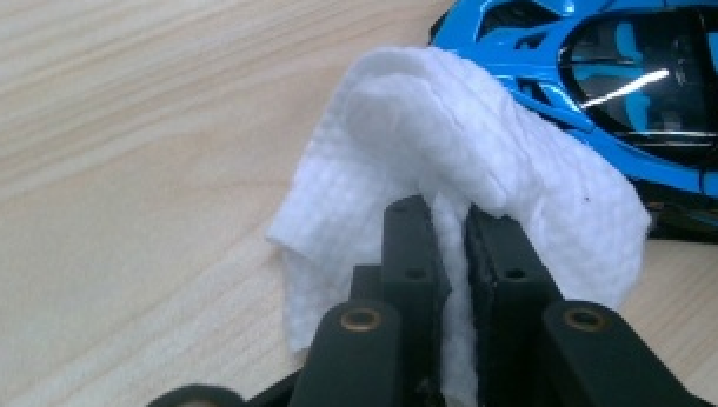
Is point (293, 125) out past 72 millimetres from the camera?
Yep.
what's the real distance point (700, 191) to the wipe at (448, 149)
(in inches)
About 2.6 inches.
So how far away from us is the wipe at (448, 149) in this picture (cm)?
About 8.0 centimetres.
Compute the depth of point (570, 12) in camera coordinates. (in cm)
About 12.3 centimetres.
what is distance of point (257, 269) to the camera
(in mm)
About 113 millimetres.
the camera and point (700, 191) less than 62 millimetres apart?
Nope.
